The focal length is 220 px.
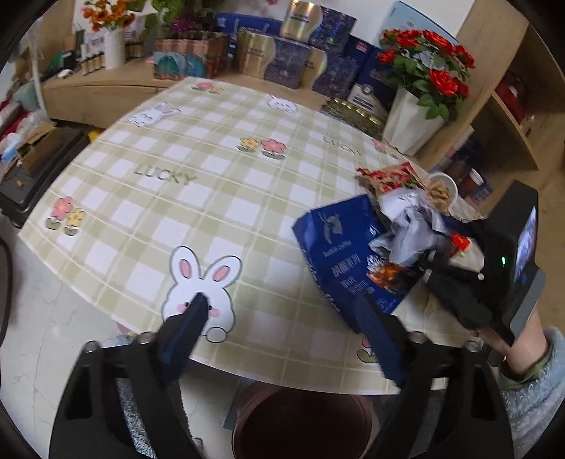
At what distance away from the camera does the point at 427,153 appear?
1.796 ft

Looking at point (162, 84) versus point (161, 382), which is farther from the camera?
point (162, 84)

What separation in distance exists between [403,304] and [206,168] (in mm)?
332

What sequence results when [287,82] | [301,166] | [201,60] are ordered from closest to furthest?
[301,166] → [201,60] → [287,82]

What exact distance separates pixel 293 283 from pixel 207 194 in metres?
0.149

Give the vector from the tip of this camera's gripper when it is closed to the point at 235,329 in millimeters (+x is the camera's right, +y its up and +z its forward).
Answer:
(-43, -54, 57)

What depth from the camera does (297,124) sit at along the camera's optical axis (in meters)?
0.413

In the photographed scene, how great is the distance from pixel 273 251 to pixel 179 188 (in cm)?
14.3

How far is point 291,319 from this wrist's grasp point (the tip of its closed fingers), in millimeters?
93

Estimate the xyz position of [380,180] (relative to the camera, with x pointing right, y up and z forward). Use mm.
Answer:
(151, 82, 301)

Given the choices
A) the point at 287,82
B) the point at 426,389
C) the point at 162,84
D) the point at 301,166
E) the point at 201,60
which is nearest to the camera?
the point at 426,389

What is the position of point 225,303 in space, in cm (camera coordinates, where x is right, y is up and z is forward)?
(-5.3, -6.7, 19.8)

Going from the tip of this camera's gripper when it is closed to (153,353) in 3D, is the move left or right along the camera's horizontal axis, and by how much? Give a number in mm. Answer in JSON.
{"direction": "left", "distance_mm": 47}

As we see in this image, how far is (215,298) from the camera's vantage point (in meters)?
0.198

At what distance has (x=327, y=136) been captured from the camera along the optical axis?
1.371 ft

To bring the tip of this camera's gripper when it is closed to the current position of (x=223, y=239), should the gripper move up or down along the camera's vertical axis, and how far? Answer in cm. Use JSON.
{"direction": "up", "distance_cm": 2.9}

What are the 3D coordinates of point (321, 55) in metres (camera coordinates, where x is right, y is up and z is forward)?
(0.132, 0.587, 0.526)

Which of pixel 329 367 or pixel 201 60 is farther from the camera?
pixel 201 60

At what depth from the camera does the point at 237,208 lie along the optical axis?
0.853 ft

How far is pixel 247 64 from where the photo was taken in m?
0.566

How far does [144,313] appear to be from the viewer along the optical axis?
6.60 inches

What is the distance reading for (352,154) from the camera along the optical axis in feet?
1.340

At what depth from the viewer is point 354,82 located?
0.603m

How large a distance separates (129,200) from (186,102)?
273 millimetres

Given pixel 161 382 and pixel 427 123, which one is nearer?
pixel 161 382

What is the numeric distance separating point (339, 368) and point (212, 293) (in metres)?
0.152

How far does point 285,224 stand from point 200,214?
0.337 feet
